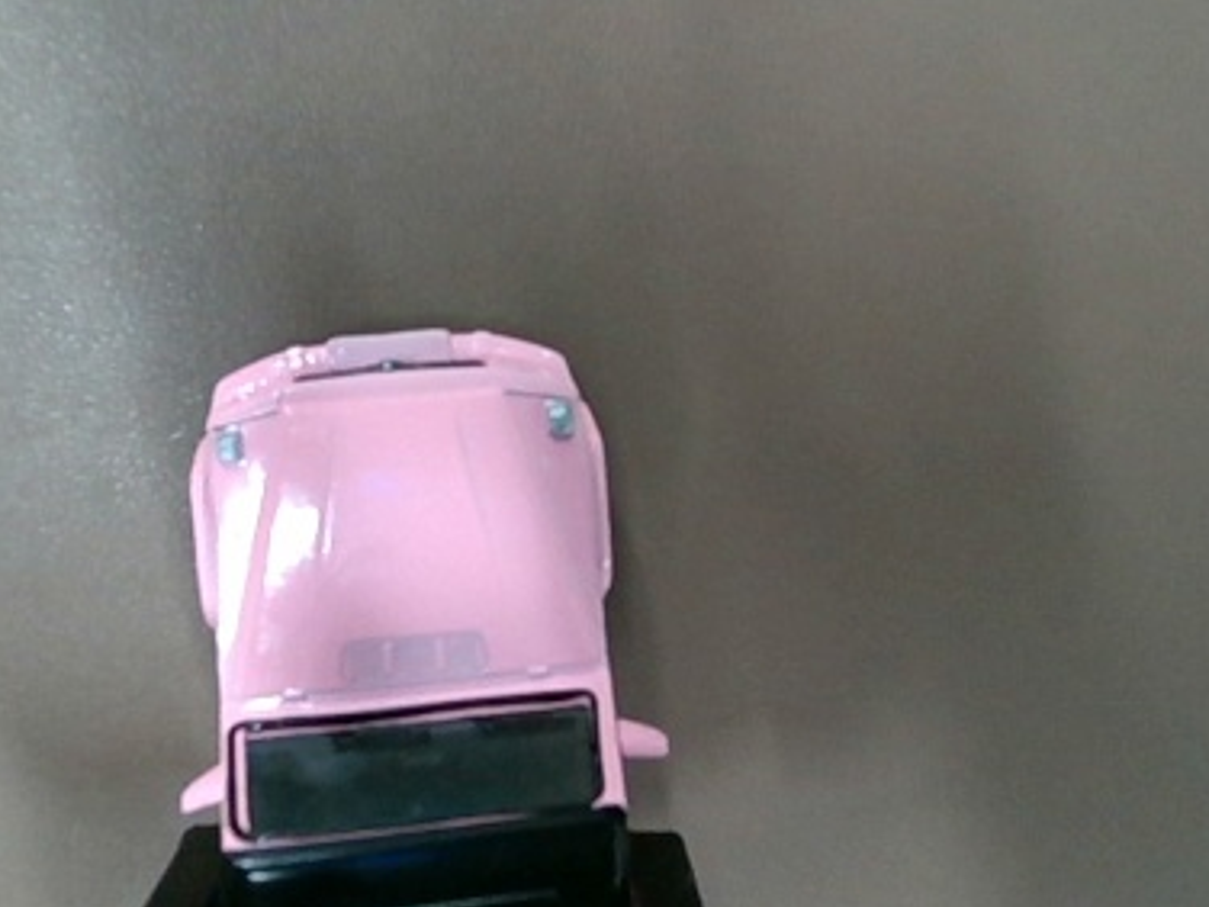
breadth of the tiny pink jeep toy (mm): 49
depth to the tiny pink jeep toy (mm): 145
